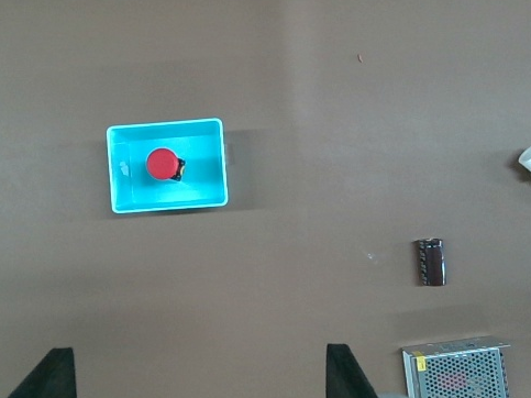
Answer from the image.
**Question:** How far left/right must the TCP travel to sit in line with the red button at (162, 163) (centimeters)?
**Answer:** For the red button at (162, 163): 7.4 cm left.

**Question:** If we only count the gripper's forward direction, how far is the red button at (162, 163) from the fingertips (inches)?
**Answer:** Looks like 14.5 in.

